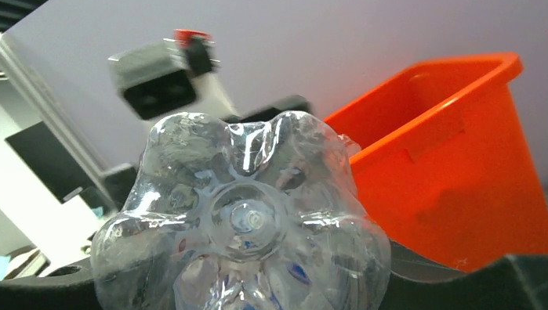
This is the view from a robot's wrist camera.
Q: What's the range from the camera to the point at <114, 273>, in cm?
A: Roughly 7.0 centimetres from the viewpoint.
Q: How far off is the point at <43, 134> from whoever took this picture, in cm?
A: It's 87.5 centimetres away.
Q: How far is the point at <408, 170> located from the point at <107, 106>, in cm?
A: Best guess: 63.0 centimetres.
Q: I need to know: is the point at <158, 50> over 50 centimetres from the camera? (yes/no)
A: no
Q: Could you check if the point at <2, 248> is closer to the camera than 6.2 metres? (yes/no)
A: yes
